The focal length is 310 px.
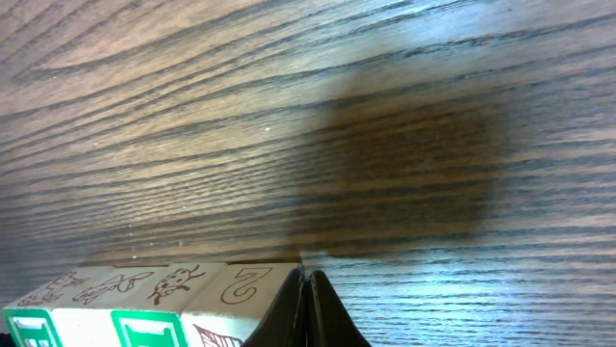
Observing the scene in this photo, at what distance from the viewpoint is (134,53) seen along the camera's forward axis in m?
0.111

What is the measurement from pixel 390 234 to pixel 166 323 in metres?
0.075

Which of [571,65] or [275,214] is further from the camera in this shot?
[275,214]

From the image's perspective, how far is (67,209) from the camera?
0.142 meters

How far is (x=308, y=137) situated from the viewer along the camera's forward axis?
0.326 feet

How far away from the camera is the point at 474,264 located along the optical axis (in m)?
0.094

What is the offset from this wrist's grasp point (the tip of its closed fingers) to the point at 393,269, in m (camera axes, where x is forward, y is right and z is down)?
(0.007, 0.029, -0.003)

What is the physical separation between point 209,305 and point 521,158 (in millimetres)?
98

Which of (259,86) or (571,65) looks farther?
(259,86)

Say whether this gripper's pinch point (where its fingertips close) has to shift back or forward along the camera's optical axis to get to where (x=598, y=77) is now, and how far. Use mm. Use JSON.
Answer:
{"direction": "back", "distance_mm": 21}

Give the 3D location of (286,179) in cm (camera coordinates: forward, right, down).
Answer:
(10.5, -0.6, 0.3)

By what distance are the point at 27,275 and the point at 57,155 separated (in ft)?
0.260

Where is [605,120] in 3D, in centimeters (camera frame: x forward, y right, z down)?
(7.5, 7.3, -1.3)

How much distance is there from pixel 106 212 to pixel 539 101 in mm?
161

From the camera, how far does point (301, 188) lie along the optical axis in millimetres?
104

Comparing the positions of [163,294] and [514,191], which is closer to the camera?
[514,191]

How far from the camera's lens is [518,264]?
90 millimetres

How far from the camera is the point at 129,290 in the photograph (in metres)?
0.115

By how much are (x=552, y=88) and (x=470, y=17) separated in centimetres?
2.7

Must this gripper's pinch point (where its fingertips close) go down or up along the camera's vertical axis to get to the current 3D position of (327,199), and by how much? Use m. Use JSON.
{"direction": "up", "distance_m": 0.026}

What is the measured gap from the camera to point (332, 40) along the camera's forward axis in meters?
0.090

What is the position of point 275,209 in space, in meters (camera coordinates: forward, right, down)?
(0.109, -0.010, 0.013)

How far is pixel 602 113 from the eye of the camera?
0.075 m

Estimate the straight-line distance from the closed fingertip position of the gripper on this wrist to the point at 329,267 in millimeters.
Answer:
17

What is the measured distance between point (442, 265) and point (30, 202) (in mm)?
183
